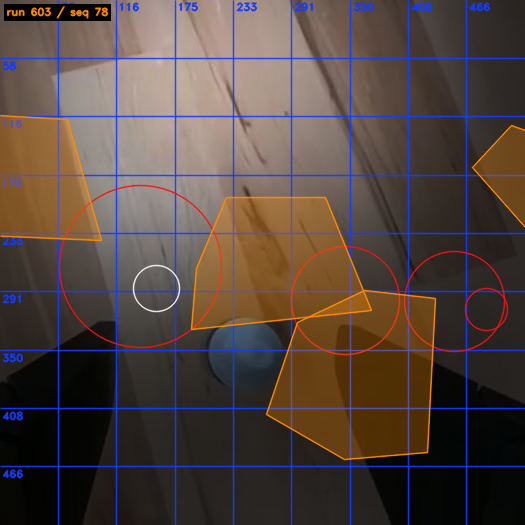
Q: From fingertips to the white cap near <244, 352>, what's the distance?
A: 0.5 cm.
